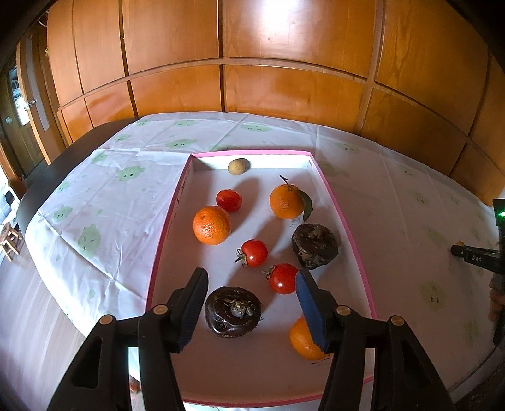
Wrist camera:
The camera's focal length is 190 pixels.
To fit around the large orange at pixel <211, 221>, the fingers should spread 0.04 m.
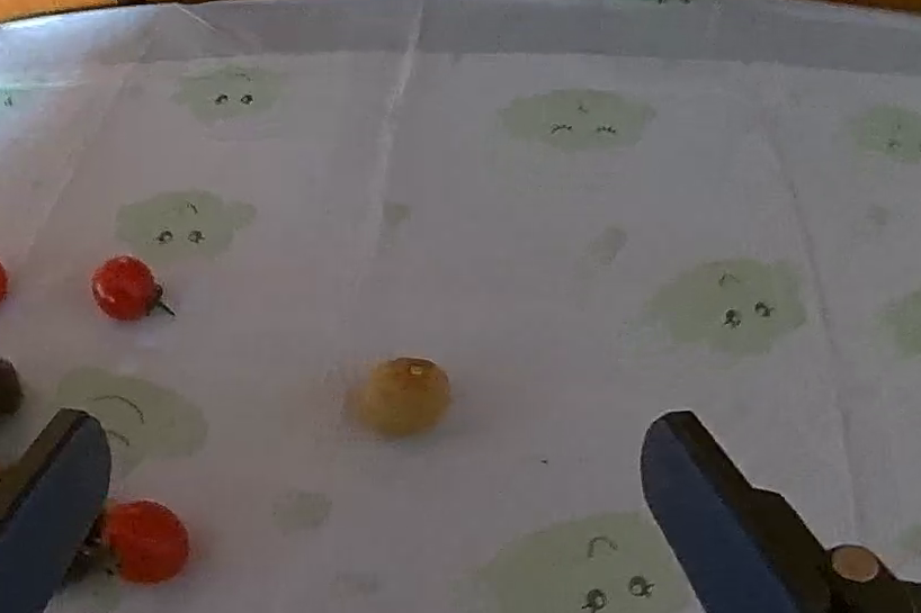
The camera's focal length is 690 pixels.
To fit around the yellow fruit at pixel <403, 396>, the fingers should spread 0.03 m.
